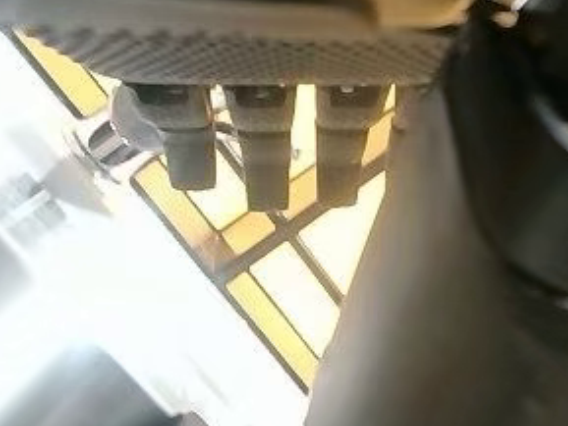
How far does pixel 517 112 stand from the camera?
0.047 meters

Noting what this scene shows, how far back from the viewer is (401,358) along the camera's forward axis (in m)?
0.059

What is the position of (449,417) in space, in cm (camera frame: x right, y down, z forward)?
(1.6, 2.0, 5.6)

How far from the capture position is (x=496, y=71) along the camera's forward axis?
49 millimetres

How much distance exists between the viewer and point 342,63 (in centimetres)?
7.8

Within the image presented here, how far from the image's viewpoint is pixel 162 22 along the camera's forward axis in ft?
0.225

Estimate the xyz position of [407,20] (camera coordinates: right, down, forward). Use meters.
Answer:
(0.012, -0.019, 0.061)

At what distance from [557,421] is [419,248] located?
2.0 centimetres

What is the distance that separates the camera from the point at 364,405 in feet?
0.209

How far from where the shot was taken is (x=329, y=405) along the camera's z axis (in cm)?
7.0

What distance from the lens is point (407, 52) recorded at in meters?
0.069

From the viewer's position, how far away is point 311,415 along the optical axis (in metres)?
0.076

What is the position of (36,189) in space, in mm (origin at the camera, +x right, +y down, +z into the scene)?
(-111, -10, 283)

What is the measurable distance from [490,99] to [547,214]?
0.42 inches
